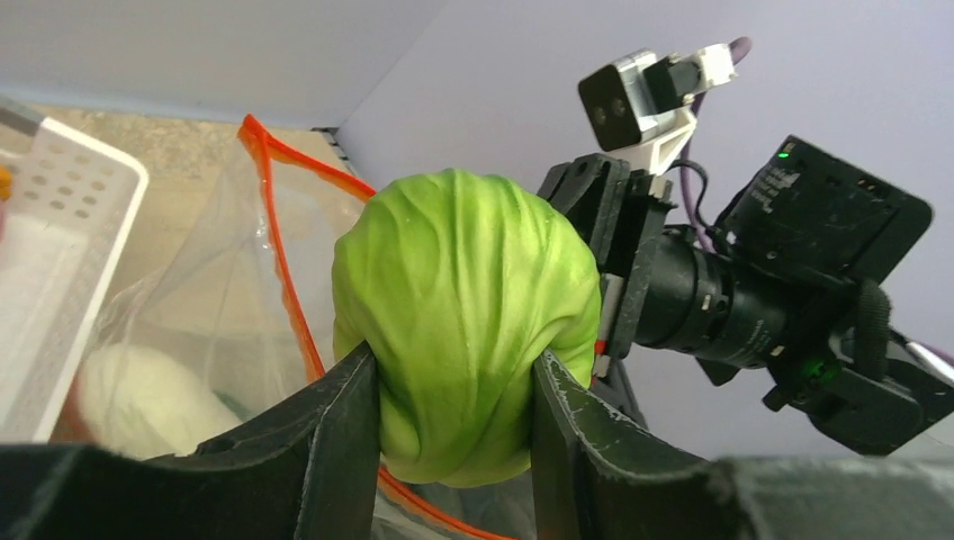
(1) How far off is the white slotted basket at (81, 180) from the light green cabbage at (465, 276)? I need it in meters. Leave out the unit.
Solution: 0.368
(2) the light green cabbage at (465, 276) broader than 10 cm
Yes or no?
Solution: No
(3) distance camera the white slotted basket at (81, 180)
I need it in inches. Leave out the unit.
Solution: 13.6
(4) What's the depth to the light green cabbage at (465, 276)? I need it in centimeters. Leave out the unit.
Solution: 12.3
